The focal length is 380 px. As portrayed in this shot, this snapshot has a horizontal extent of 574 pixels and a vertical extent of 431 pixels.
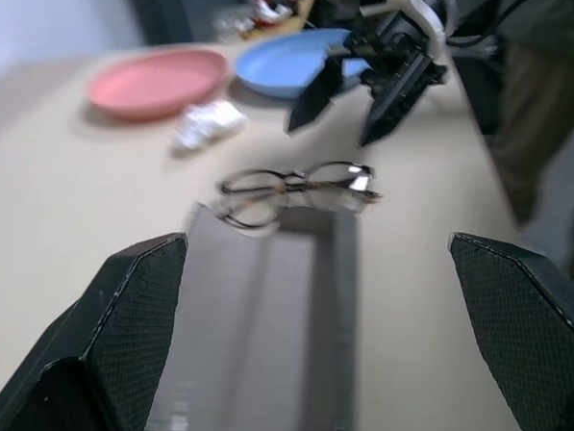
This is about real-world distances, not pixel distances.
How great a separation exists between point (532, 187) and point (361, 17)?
80.6 cm

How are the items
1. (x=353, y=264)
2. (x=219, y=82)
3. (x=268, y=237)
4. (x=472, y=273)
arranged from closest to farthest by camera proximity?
(x=472, y=273), (x=353, y=264), (x=268, y=237), (x=219, y=82)

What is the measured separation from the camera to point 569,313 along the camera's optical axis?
62mm

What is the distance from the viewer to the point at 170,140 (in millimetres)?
428

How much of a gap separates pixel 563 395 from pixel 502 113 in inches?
38.59

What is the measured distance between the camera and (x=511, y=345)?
74mm

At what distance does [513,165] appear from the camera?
0.885 metres

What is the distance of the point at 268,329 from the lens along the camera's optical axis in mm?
234

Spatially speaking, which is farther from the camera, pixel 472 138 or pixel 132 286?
pixel 472 138

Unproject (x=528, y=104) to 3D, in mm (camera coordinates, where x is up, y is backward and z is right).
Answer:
(245, -833, 531)

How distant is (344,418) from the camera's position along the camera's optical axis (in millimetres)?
175

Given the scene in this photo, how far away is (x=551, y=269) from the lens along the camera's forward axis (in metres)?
0.071

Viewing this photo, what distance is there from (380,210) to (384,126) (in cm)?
6.8

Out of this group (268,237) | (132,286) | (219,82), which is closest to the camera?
(132,286)

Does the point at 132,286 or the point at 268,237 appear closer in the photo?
the point at 132,286

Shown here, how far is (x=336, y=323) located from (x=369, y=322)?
0.019 m

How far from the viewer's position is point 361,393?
19.6cm

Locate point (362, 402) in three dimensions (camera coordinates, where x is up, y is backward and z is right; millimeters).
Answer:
(-95, -193, 38)

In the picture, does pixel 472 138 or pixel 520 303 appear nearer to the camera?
pixel 520 303

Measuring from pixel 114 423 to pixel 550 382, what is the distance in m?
0.073

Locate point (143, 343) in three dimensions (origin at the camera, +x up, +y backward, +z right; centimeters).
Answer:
(-2.4, -7.2, -2.7)

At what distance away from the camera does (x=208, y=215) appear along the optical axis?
1.047 ft
